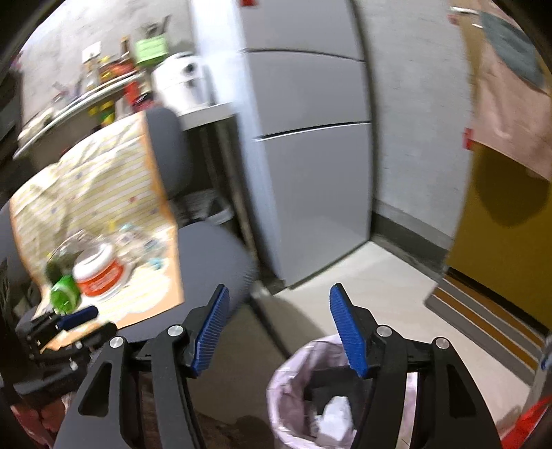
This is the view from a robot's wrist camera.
the surface at (143, 81) depth value ... 52.3 cm
depth reading for the surface at (150, 99) ... 55.8 cm
deeper of the surface at (177, 233) and the surface at (146, 333) ... The surface at (177, 233)
the surface at (350, 401) depth (from camera) ... 32.8 cm
distance camera to the surface at (232, 282) ... 30.2 cm
camera range to the surface at (214, 202) ... 85.4 cm
